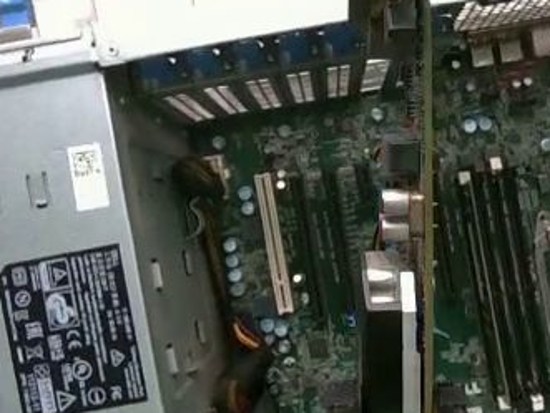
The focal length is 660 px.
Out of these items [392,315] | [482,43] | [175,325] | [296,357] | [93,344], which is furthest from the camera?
[296,357]

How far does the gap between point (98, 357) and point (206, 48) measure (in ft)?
0.431

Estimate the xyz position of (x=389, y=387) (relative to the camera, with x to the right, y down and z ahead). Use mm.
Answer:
(23, 36, 129)

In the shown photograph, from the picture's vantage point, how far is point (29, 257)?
0.275 meters

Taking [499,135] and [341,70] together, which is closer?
[341,70]

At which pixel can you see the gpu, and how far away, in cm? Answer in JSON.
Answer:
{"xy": [392, 327], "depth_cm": 12.9}

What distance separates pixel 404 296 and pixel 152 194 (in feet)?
0.687

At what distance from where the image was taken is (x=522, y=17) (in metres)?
0.355

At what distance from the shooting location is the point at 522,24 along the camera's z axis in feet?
1.198

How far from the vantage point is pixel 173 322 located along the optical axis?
314 mm

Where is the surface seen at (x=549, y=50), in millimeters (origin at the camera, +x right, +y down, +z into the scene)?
(162, -93, 370)

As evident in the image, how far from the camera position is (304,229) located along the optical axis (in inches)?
16.10

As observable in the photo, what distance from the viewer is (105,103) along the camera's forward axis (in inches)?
10.79

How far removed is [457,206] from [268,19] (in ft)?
0.641

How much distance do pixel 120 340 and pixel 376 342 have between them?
0.545 feet

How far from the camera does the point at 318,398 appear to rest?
16.11 inches

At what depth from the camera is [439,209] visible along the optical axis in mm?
403
